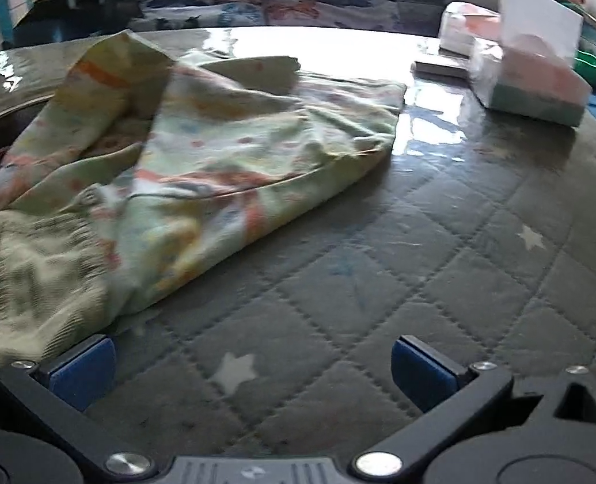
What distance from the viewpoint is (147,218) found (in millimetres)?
242

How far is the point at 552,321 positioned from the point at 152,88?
367mm

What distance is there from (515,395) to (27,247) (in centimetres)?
26.0

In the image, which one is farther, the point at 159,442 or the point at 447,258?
the point at 447,258

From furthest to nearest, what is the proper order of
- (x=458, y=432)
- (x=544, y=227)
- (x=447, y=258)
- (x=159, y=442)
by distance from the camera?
(x=544, y=227) → (x=447, y=258) → (x=159, y=442) → (x=458, y=432)

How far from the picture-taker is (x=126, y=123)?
1.119 feet

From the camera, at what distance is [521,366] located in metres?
0.229

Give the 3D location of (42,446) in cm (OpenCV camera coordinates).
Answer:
(-3.9, 3.3, 5.2)

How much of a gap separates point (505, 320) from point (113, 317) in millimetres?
240

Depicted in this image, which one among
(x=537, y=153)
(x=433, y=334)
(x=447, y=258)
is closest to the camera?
(x=433, y=334)

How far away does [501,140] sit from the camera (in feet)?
1.365

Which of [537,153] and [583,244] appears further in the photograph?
[537,153]

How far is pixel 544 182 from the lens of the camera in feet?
1.233

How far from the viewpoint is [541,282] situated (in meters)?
0.284

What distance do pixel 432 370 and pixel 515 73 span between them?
44.7 cm

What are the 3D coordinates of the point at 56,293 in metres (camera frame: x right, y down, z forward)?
(-0.132, 0.029, 0.209)

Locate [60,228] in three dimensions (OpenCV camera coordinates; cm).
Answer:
(-15.1, -0.8, 24.5)

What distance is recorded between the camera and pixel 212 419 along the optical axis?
0.184 meters

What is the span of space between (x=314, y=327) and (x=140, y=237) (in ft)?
0.364

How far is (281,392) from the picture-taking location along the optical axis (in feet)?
0.659

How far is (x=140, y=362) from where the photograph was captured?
198mm

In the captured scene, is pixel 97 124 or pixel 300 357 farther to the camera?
pixel 97 124

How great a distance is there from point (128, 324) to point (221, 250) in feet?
0.239
